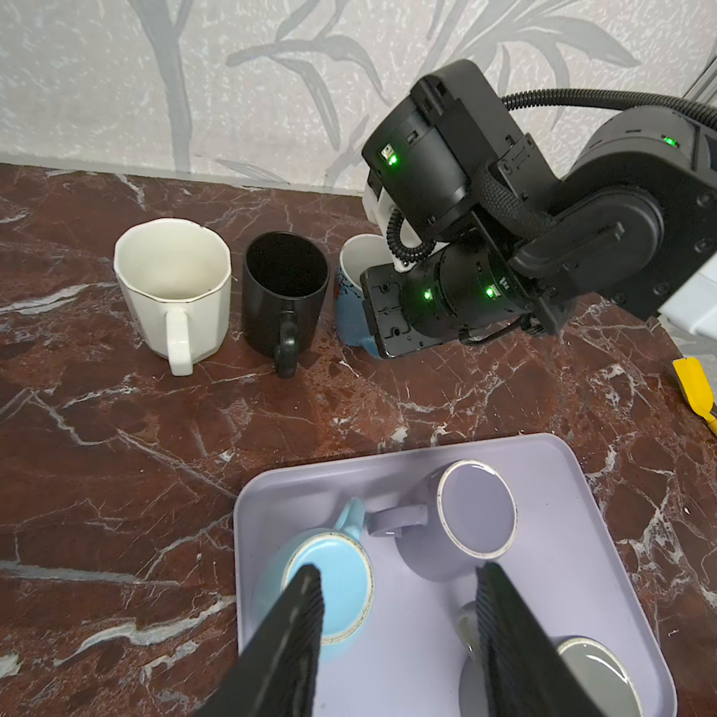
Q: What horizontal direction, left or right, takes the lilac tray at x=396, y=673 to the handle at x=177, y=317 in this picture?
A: left
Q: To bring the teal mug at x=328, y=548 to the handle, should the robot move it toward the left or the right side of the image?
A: left
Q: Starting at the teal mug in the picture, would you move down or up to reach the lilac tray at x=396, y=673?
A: down
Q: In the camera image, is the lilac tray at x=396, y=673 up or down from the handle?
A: down
